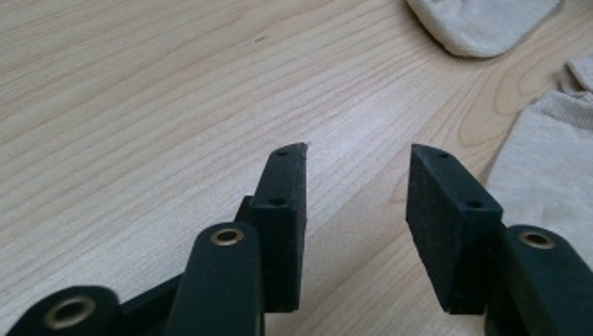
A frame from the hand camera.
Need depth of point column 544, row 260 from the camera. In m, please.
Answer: Approx. 0.061 metres.
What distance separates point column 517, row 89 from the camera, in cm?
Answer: Approx. 19.0 centimetres.
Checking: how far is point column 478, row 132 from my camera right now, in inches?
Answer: Approx. 6.9 inches.
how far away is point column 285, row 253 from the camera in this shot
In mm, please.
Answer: Approx. 77 millimetres.
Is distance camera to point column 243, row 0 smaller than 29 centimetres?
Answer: Yes.
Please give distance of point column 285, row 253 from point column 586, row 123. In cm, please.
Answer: Approx. 16.9 centimetres.
